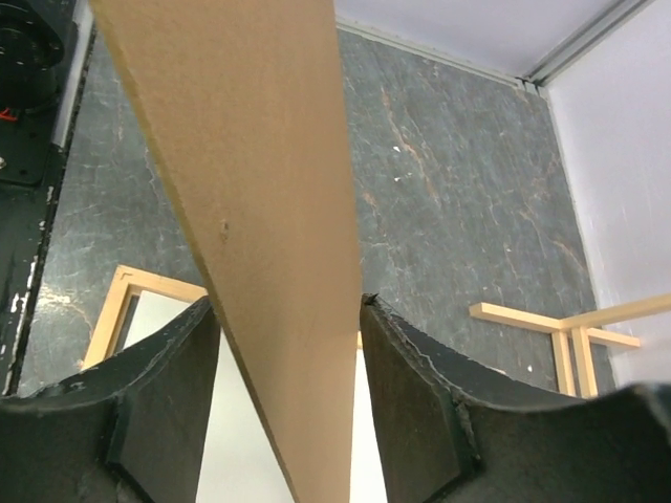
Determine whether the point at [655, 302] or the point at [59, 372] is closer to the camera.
The point at [59, 372]
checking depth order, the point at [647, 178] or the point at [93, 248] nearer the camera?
The point at [93, 248]
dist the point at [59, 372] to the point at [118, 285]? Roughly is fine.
8 cm
